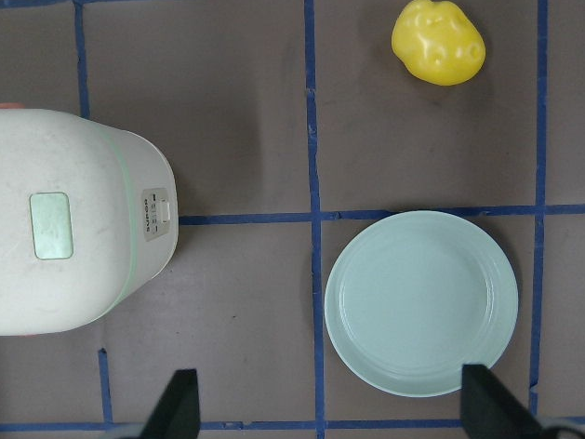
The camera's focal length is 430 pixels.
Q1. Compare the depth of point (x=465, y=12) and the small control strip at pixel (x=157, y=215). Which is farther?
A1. Point (x=465, y=12)

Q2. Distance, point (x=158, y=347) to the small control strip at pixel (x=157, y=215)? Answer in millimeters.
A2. 194 millimeters

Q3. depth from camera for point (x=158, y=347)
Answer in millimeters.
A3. 493 millimeters

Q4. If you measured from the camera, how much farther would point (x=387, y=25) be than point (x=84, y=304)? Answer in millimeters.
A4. 139 millimeters

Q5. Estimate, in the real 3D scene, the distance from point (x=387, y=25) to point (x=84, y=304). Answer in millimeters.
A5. 383 millimeters

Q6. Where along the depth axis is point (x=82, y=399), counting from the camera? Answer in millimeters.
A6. 503 millimeters

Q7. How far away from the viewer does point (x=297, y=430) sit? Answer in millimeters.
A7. 497 millimeters

